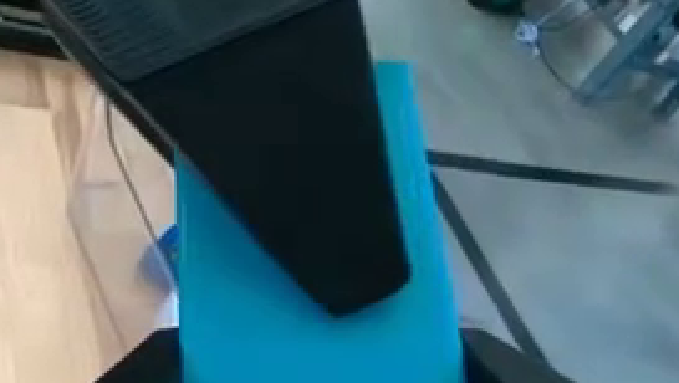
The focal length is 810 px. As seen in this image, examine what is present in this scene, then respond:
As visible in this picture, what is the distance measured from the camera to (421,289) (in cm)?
10.5

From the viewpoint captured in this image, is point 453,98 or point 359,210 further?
point 453,98

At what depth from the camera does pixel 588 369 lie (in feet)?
7.29

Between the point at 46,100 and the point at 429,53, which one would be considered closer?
the point at 46,100

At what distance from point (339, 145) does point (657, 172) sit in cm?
353.7

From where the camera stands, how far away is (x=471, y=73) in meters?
3.17

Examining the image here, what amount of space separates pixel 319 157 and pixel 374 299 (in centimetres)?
1.9

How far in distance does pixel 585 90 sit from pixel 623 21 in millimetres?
417

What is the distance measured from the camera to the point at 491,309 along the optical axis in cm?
218.8

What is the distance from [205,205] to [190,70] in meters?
0.02

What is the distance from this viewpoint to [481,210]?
2.52 metres

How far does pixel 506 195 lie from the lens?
2.66m

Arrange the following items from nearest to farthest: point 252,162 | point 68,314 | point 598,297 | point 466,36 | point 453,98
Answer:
1. point 252,162
2. point 68,314
3. point 598,297
4. point 453,98
5. point 466,36

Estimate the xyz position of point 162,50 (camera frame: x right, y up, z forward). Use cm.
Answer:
(-2.1, 1.7, 9.5)

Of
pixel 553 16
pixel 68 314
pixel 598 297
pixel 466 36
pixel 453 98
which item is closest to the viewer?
pixel 68 314

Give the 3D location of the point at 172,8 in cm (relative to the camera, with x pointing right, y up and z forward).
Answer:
(-2.0, 2.2, 9.6)

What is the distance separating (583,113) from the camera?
135.84 inches

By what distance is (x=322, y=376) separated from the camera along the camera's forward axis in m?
0.10

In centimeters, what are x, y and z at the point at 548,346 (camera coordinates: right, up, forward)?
(55.0, -41.6, 220.3)

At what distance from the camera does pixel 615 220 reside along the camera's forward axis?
9.571ft

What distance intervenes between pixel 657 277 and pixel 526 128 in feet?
2.30

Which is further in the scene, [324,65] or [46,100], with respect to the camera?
[46,100]
